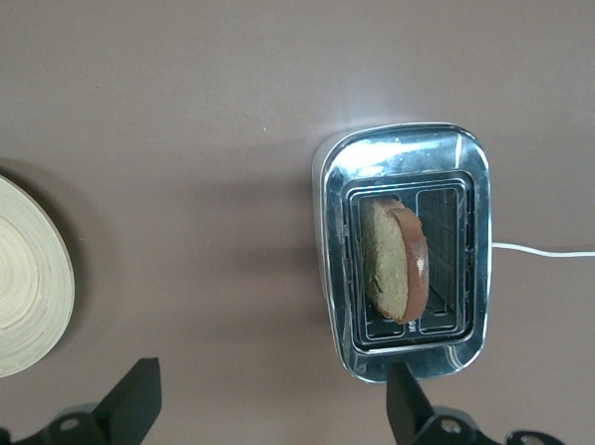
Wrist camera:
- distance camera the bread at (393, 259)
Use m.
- About 0.325 meters from the camera.
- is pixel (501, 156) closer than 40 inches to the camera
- yes
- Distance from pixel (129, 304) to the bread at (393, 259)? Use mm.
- About 404 millimeters, straight-line.
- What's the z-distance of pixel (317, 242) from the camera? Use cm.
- Roughly 50.5 centimeters.
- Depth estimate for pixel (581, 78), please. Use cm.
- That's 49.6 centimeters.
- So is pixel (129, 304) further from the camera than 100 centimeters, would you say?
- no
